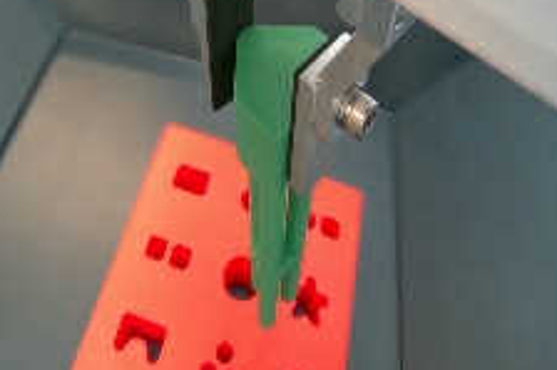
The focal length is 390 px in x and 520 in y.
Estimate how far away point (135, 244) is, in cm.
38.1
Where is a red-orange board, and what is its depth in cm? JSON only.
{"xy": [175, 341], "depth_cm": 34.6}
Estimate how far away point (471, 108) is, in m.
0.459
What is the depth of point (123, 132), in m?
0.498
